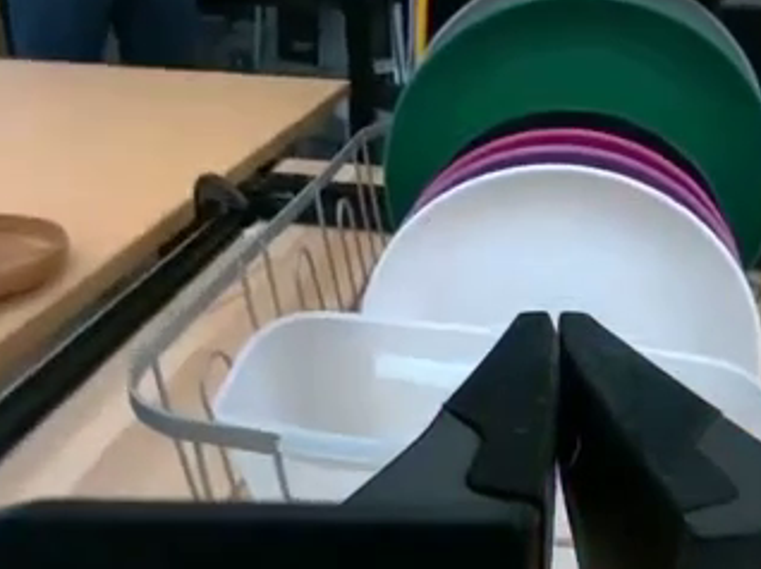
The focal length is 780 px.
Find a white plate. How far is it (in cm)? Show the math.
Position in the image: (551, 235)
Edge pixels: (400, 229), (747, 285)
Apparent size = sqrt((747 - 400)^2 + (285 - 229)^2) = 351 px
True size ≈ 16.3 cm
Depth = focal length * true size / apparent size = 780 * 16.3 / 351 = 36.2 cm
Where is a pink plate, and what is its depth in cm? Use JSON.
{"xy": [582, 156], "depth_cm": 38.7}
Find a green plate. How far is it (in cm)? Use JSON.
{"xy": [587, 51], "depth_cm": 46.9}
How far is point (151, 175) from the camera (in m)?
0.894
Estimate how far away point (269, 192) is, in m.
0.790
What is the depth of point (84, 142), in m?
0.996
